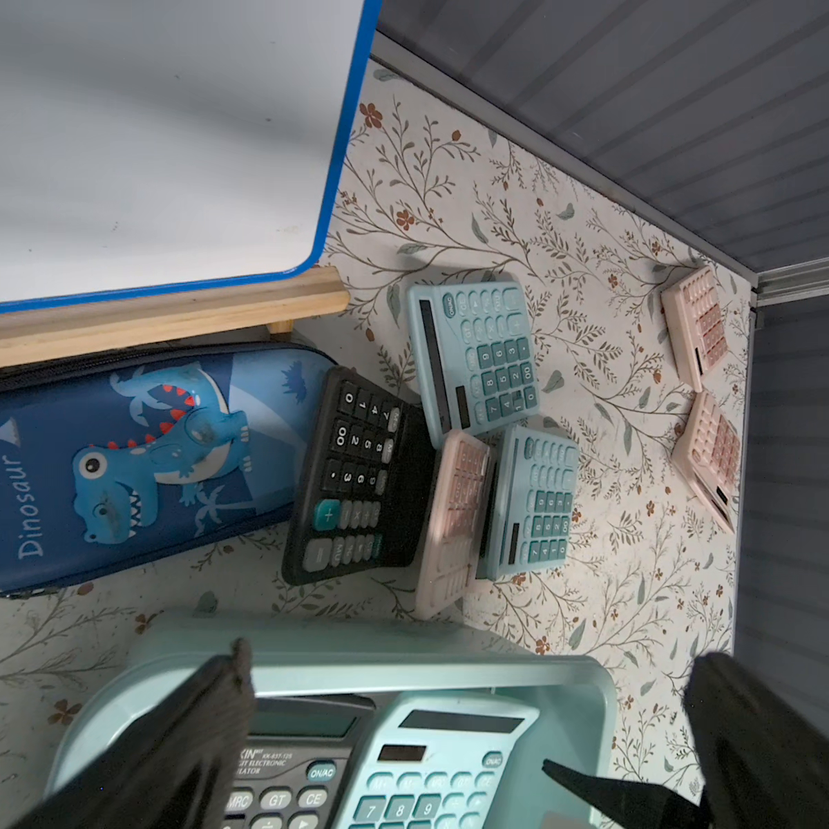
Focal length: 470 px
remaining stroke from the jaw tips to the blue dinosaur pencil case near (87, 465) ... 141 millimeters
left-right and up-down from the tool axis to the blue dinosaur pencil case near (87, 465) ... left: 193 millimeters, down: 42 millimeters
